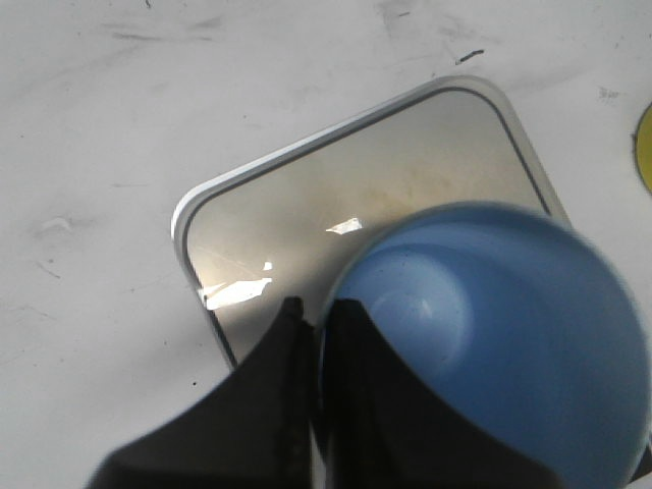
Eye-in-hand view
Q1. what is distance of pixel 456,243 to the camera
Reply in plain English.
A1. About 172 mm from the camera.

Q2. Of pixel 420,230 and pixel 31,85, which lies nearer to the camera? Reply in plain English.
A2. Pixel 420,230 is closer.

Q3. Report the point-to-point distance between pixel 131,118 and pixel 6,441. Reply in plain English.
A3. 149 mm or so.

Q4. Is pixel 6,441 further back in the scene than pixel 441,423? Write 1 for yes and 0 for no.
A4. 1

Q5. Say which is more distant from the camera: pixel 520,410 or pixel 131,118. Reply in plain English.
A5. My answer is pixel 131,118.

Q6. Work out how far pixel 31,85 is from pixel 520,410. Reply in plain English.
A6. It comes to 237 mm.

